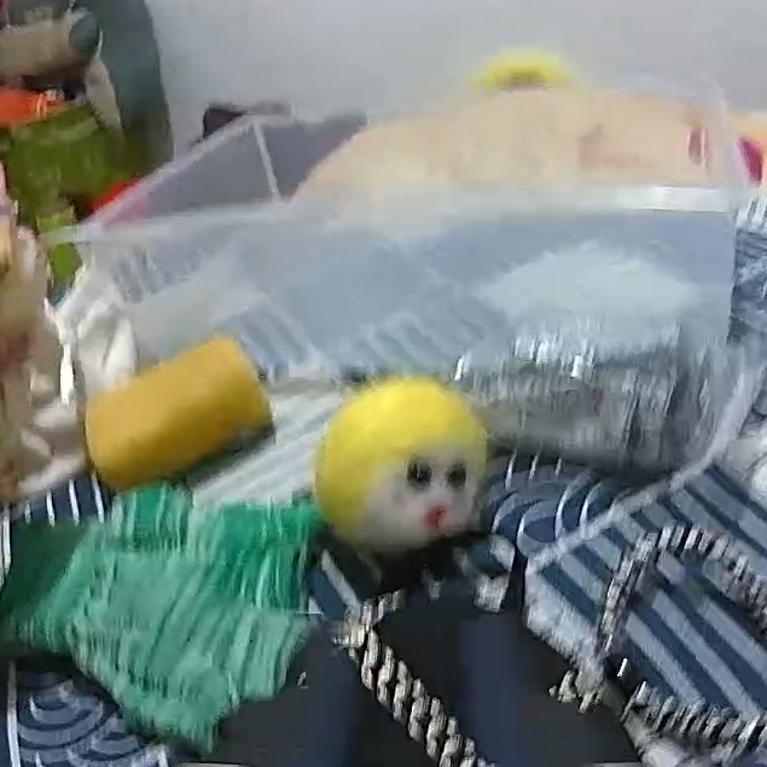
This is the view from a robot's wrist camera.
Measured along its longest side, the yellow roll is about 6.6 centimeters.
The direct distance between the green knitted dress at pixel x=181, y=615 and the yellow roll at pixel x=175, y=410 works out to 8.9 centimeters.
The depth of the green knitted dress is 18.0 centimeters.
